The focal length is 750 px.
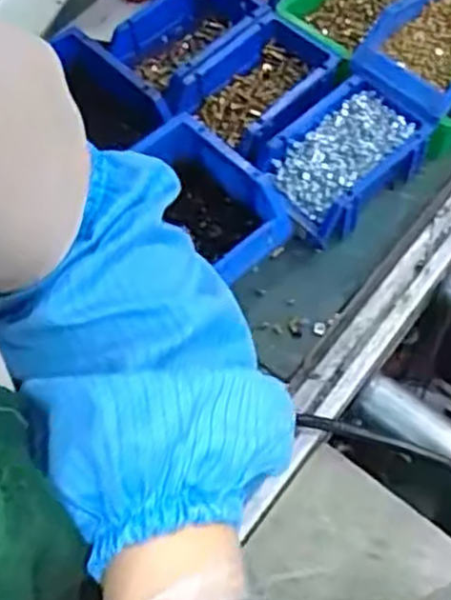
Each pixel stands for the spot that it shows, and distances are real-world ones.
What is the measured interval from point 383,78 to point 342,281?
0.673ft

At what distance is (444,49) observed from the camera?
0.72 m

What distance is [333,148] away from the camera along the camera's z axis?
70.6 centimetres

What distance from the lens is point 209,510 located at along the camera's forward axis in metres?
0.29

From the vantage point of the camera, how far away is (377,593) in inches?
23.99

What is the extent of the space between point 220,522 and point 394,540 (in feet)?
1.19

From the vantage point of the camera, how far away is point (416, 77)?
69.6cm

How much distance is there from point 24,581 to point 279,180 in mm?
502

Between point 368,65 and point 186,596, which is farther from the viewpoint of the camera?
point 368,65

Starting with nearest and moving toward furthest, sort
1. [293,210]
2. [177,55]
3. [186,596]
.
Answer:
[186,596] < [293,210] < [177,55]

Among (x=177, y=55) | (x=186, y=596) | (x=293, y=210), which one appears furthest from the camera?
(x=177, y=55)

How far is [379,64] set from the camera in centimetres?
70.4

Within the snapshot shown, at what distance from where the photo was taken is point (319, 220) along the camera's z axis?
0.68 metres

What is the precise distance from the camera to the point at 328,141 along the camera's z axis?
0.71m

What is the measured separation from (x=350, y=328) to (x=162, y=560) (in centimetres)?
44.6

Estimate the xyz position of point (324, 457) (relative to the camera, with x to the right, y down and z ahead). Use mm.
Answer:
(87, 132, 655)

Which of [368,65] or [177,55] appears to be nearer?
[368,65]

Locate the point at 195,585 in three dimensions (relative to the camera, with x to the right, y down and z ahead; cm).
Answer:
(-0.9, 9.8, 27.9)

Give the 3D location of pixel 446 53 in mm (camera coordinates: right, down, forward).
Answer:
(224, -249, 713)

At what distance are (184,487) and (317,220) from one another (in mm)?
429

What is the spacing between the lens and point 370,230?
28.34 inches

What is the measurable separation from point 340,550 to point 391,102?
404mm
